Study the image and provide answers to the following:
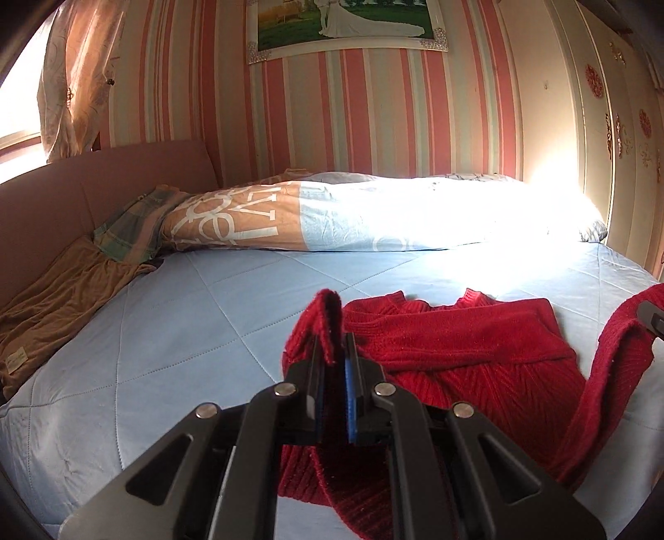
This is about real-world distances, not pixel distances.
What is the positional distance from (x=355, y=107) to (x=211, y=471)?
67.00 inches

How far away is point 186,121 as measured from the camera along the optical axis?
1363 mm

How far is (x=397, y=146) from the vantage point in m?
1.43

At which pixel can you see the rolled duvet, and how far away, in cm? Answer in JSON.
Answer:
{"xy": [374, 215], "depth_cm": 68.6}

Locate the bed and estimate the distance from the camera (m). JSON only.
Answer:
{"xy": [174, 331], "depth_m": 0.418}

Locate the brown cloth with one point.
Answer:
(62, 298)

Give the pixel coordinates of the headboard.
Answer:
[104,187]

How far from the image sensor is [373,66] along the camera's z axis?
1.20 metres

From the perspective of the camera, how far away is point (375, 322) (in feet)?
1.25

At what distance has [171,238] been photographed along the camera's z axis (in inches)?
32.15

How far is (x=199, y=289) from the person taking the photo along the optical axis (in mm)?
573

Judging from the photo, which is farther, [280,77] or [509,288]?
[280,77]

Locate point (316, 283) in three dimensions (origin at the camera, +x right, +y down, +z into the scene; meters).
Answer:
(-0.034, 0.023, 0.563)

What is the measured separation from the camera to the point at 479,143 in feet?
4.34

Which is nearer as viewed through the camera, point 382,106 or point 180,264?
point 180,264

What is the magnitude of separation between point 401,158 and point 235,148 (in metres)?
1.12

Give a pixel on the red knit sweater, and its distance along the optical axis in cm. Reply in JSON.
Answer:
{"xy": [468, 344], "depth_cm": 30.8}

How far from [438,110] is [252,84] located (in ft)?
4.06

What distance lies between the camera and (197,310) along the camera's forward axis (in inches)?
19.14

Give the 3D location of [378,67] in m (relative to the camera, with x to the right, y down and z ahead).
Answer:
(0.288, -1.281, 1.203)

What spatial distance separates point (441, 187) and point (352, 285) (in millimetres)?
572

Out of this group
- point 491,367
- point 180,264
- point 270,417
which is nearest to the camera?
point 270,417
